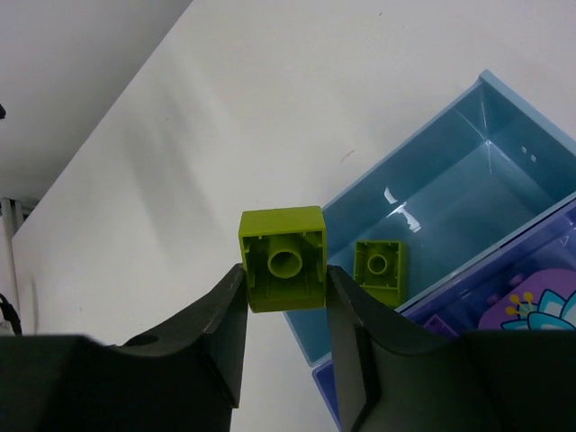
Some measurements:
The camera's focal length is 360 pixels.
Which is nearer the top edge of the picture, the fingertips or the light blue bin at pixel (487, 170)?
The light blue bin at pixel (487, 170).
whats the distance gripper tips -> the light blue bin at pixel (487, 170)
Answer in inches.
6 in.
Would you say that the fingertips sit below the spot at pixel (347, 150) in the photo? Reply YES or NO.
YES.
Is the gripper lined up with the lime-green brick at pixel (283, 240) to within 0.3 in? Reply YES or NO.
NO.
